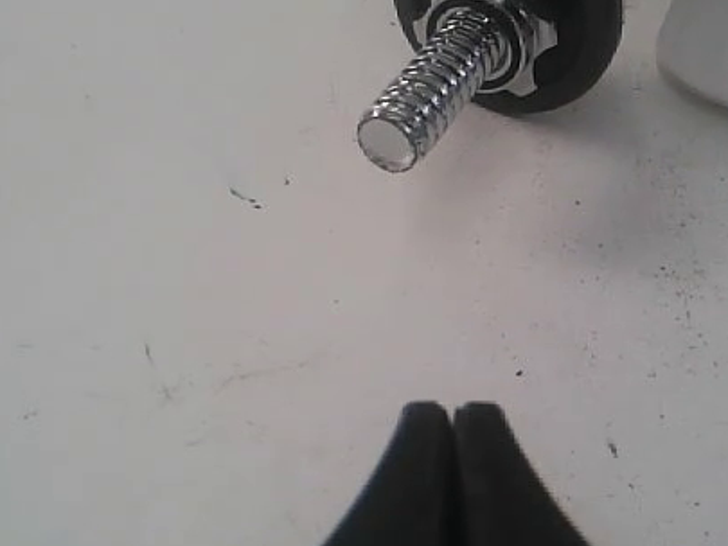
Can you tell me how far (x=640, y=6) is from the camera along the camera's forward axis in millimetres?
416

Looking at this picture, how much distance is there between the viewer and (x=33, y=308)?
10.85 inches

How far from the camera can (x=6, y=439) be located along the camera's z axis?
25.1cm

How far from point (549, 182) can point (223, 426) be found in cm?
15.0

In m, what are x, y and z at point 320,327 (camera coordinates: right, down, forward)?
(-0.013, 0.017, 0.273)

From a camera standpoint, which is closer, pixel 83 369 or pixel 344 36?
pixel 83 369

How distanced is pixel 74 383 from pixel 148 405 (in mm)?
22

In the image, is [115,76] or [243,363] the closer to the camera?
[243,363]

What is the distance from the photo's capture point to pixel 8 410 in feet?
0.837

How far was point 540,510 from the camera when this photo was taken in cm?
8.5

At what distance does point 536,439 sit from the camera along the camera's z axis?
0.825ft

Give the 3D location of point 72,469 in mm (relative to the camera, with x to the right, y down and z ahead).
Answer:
(-76, 52, 245)

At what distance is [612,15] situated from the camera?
0.973ft

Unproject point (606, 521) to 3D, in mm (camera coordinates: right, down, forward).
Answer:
(65, 66, 235)

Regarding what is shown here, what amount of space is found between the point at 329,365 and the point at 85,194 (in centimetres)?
10.6

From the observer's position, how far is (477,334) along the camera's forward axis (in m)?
0.273

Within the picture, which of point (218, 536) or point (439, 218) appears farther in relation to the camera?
point (439, 218)

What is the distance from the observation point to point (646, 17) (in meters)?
0.409

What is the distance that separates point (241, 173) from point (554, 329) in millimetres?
122

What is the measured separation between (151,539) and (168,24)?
222 mm

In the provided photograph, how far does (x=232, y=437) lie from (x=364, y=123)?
9.6 centimetres
